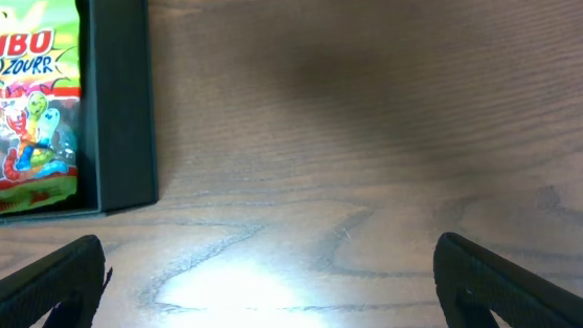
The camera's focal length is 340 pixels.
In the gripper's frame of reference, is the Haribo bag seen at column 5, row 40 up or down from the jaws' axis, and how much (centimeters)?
up: 3.0
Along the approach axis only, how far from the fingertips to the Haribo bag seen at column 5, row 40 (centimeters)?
20.9
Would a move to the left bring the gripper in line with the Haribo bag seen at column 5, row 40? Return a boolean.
true
